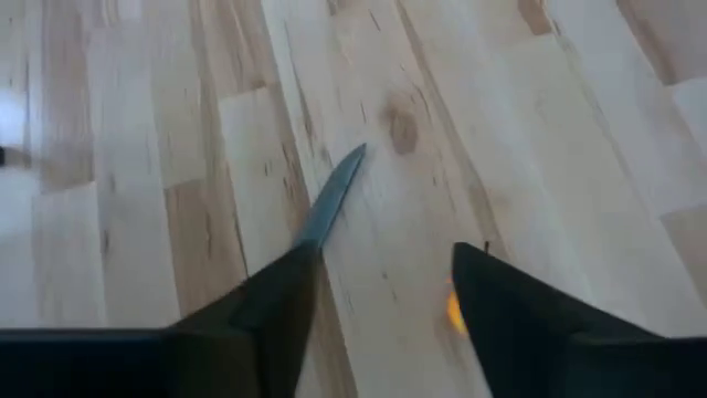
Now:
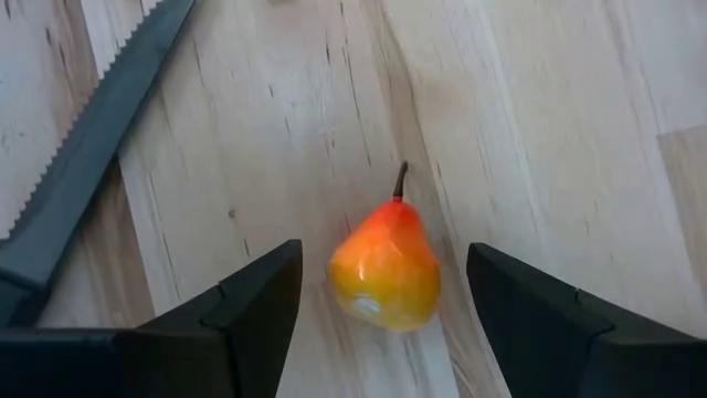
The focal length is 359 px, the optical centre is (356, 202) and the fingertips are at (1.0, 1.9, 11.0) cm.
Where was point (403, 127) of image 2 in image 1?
[483, 220]
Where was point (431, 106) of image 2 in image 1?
[500, 208]
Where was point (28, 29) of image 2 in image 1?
[275, 180]
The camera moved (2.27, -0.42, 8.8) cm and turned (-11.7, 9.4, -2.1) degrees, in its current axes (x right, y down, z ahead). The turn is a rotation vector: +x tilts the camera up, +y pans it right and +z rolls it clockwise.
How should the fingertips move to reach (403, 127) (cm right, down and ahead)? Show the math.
Match in image 1: (483, 220)
Lens distortion: small
With the camera's turn undone = (483, 220) rotated by (11.7, -9.4, 2.1) degrees = (421, 150)
Parallax in y = 150 - 127 = 23 px
Pixels from centre = 150 - 202 = -52 px
Depth = (focal length * move down - pixels from centre * move ahead) / parallax = (359 * (-0.42) - (-52) * 8.8) / 23 = (-150.78 - (-457.6)) / 23 = 306.82 / 23 = 13.3 cm
Right of the camera = (x - centre x) * depth / focal length = (403 - 356) * 13.3 / 359 = 1.7 cm
Down from the camera = (y - centre y) * depth / focal length = (127 - 202) * 13.3 / 359 = -2.8 cm
From the fingertips = (right, down, depth) - fingertips = (1.7, -2.8, 13.3) - (1.0, 1.9, 11.0) = (0.7, -4.7, 2.3) cm
Between the fingers? no
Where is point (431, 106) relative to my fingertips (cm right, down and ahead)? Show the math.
Match in image 1: (500, 208)
Lens distortion: small
With the camera's turn undone = (500, 208) rotated by (11.7, -9.4, 2.1) degrees = (438, 139)
Parallax in y = 139 - 106 = 33 px
Pixels from centre = 139 - 202 = -63 px
Depth = (focal length * move down - pixels from centre * move ahead) / parallax = (359 * (-0.42) - (-63) * 8.8) / 33 = (-150.78 - (-554.4)) / 33 = 403.62 / 33 = 12.2 cm
Right of the camera = (x - centre x) * depth / focal length = (431 - 356) * 12.2 / 359 = 2.5 cm
Down from the camera = (y - centre y) * depth / focal length = (106 - 202) * 12.2 / 359 = -3.3 cm
From the fingertips = (right, down, depth) - fingertips = (2.5, -3.3, 12.2) - (1.0, 1.9, 11.0) = (1.5, -5.2, 1.2) cm
Between the fingers? no
